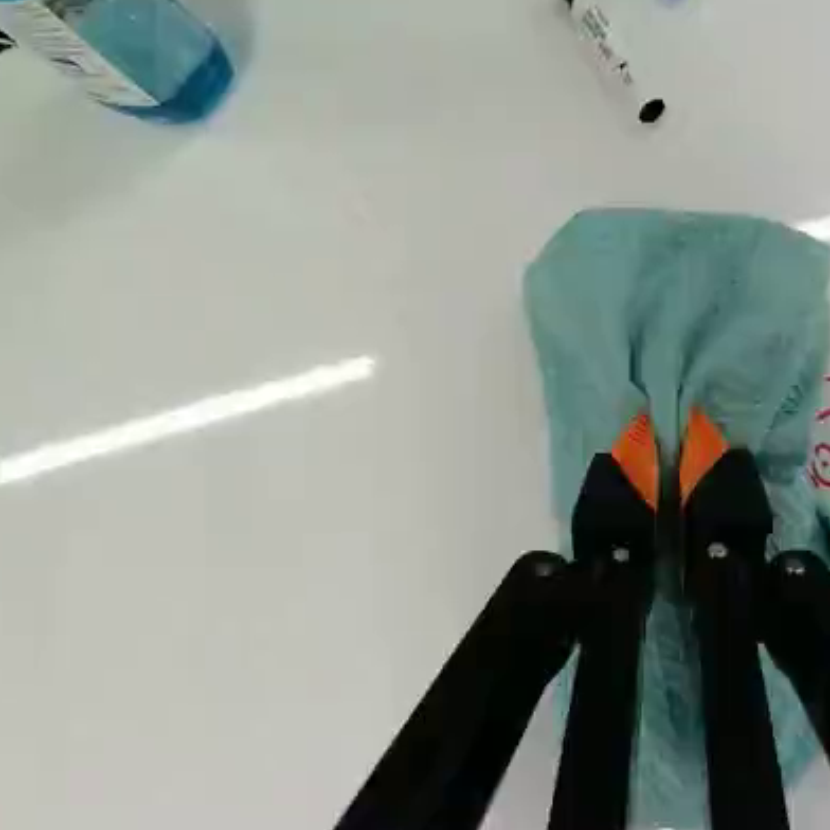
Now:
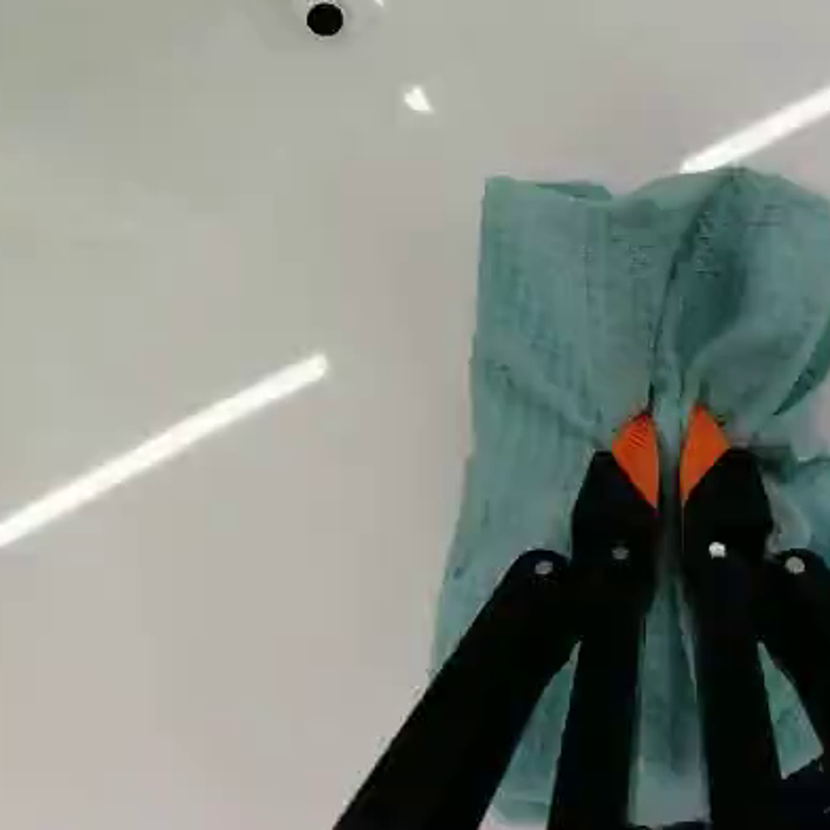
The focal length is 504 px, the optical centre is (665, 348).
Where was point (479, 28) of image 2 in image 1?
[779, 140]
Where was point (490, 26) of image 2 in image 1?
[789, 140]
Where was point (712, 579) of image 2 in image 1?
on the gripper
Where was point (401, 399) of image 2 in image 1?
hidden
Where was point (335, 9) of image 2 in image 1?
[662, 103]
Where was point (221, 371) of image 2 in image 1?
[513, 392]
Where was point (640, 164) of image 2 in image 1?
out of view
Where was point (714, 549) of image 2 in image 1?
moved
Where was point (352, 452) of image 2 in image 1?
hidden
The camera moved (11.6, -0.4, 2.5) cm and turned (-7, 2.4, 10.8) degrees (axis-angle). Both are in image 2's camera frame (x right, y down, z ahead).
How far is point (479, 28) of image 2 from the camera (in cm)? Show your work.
Same point in image 1: (779, 140)
Lens distortion: small
With the camera's turn undone = (779, 140) rotated by (7, -2.4, -10.8) degrees = (714, 49)
Parallax in x = 714 - 479 = 235 px
Pixels from centre = 714 - 665 = 49 px
Depth = (focal length · move right - pixels from centre · move ahead) / parallax = (504 · 11.6 - 49 · 2.5) / 235 = (5846.4 - 122.5) / 235 = 5723.9 / 235 = 24.4 cm
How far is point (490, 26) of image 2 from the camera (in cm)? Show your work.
Same point in image 1: (789, 140)
Lens distortion: small
With the camera's turn undone = (789, 140) rotated by (7, -2.4, -10.8) degrees = (725, 47)
Parallax in x = 725 - 490 = 235 px
Pixels from centre = 725 - 665 = 60 px
Depth = (focal length · move right - pixels from centre · move ahead) / parallax = (504 · 11.6 - 60 · 2.5) / 235 = (5846.4 - 150) / 235 = 5696.4 / 235 = 24.2 cm
